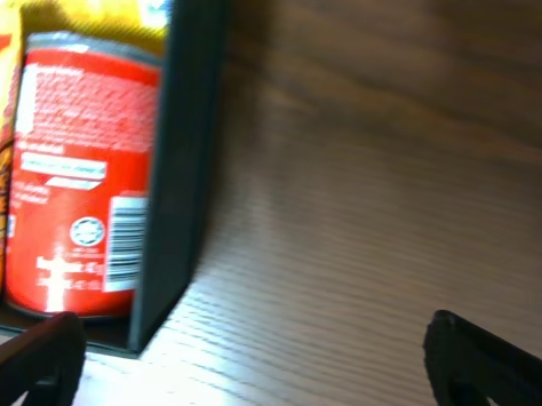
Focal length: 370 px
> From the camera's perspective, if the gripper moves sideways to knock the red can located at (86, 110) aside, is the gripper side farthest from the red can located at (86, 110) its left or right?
right
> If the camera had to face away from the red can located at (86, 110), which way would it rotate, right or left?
right
